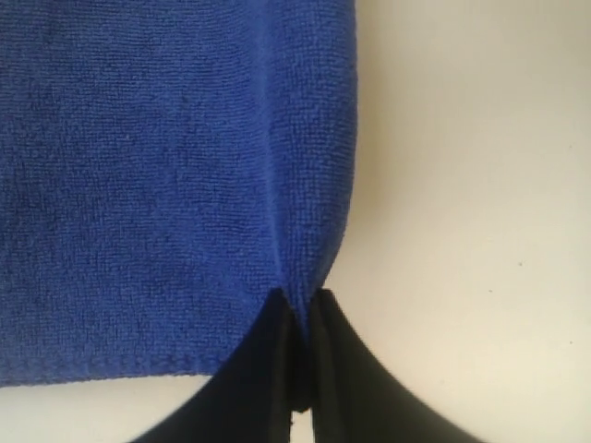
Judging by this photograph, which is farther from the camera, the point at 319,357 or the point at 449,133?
the point at 449,133

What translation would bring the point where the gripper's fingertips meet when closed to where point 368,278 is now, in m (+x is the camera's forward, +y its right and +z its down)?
(0.048, 0.026, -0.003)

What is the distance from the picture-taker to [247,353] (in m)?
0.084

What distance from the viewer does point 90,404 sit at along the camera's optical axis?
0.523ft

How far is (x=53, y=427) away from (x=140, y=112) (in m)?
0.112

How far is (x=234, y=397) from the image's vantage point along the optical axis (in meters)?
0.071

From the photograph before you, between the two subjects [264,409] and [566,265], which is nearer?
[264,409]

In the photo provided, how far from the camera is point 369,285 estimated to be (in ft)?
0.552

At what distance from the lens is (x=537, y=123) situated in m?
0.182

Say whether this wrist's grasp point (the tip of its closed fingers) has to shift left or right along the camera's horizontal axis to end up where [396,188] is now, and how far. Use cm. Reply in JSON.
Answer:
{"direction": "right", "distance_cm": 3.7}

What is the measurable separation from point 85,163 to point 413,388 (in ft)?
0.471

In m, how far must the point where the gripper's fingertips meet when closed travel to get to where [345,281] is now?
0.050

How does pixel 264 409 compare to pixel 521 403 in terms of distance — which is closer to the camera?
pixel 264 409

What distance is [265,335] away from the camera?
9.1cm

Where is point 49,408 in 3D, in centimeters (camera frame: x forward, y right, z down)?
(15.7, -8.4, 7.1)

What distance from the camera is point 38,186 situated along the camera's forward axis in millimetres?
155

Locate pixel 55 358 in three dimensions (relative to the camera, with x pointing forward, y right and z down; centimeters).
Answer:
(14.6, -7.6, 5.0)

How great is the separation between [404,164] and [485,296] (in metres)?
0.061

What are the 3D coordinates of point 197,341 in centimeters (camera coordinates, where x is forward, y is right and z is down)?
(14.8, -3.1, 4.6)

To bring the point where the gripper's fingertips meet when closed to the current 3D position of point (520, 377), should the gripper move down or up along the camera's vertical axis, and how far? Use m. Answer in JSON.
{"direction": "down", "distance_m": 0.038}

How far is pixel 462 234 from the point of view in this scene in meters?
0.176

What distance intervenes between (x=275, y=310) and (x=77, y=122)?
104mm

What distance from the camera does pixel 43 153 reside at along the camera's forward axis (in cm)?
15.5

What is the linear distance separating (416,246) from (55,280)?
0.127 m

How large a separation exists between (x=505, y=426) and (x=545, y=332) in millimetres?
40
